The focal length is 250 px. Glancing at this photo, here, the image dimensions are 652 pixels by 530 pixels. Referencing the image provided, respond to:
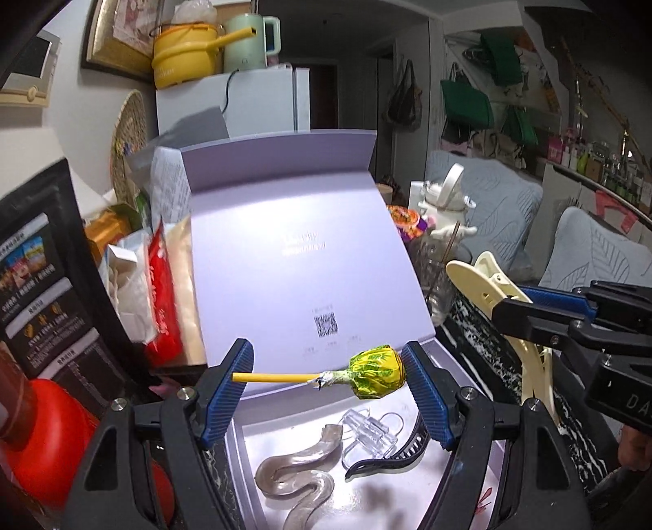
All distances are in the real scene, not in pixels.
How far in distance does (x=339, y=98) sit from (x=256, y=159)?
3695mm

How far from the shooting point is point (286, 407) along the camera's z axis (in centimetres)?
21.2

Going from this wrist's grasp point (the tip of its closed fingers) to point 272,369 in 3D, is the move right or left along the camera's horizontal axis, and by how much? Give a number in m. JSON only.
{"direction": "left", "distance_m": 0.044}

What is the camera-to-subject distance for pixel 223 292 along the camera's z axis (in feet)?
0.704

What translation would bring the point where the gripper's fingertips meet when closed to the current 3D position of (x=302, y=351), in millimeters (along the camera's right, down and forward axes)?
(-18, 31, 80)

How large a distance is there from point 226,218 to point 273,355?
5.72 inches

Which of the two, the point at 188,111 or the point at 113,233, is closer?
the point at 113,233

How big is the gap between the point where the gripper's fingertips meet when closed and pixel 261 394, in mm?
104

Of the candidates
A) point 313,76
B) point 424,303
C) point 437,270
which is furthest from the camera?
point 313,76

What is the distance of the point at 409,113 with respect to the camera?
1625mm

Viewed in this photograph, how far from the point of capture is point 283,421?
0.717 ft

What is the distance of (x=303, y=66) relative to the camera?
256.3cm

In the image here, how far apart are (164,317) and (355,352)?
0.176 m

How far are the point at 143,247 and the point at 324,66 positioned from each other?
12.395 ft

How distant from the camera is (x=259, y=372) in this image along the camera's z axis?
197mm

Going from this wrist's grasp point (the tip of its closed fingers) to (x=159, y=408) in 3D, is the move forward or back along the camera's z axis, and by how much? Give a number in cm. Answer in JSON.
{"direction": "back", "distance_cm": 6.8}

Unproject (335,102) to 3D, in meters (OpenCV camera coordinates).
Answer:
(0.166, -2.496, 2.992)

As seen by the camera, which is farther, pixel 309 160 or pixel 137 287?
pixel 309 160

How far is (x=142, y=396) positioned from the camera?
188 mm

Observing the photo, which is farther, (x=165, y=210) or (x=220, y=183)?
(x=165, y=210)

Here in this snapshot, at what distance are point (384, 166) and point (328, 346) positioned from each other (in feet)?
9.385

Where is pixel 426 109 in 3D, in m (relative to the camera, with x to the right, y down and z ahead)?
(0.766, -1.248, 1.461)

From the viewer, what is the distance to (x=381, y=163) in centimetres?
269.3

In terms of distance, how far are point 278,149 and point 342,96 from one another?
142.54 inches

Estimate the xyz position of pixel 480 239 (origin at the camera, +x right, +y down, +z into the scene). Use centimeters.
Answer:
(43.6, -10.0, 59.7)

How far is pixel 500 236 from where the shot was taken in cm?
53.7

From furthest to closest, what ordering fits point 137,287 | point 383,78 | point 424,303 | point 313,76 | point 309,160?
point 313,76 → point 383,78 → point 309,160 → point 424,303 → point 137,287
